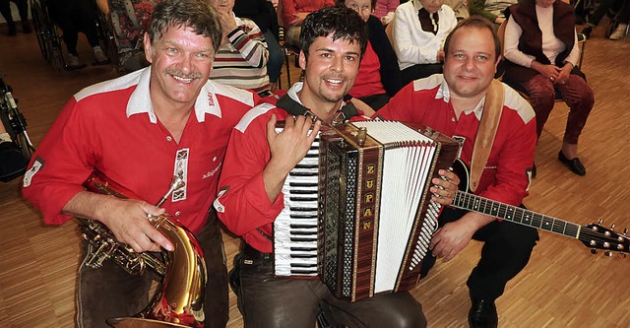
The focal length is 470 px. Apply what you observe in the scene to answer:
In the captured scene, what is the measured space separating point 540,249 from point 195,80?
235 centimetres

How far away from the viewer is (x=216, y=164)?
202 cm

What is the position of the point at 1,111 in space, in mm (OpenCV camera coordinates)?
(-2131, -355, 3193)

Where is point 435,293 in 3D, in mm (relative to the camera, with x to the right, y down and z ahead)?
(677, 724, 2637)

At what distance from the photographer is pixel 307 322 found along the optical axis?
1.86 metres

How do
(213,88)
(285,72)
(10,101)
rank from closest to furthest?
(213,88) → (10,101) → (285,72)

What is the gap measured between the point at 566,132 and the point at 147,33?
3.37 meters

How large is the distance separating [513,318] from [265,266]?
4.65 ft

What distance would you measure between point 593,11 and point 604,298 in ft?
21.6

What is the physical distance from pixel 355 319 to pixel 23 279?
6.49ft

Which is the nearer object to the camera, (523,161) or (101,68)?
(523,161)

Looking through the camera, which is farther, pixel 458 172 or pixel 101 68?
pixel 101 68

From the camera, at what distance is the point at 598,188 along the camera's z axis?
11.7 feet

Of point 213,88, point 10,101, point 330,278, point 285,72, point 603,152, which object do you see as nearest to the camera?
point 330,278

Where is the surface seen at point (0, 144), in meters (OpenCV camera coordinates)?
(-1.69, -0.11, 2.52)

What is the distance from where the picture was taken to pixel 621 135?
4309 mm

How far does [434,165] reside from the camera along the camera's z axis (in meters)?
1.62

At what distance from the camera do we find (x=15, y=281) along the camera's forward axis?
2654 mm

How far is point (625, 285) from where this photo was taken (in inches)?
106

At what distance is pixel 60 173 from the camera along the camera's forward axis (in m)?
1.73

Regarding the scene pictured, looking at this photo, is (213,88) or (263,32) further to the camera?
(263,32)

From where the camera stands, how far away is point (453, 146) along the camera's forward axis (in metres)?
1.62

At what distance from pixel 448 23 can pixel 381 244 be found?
8.80 feet
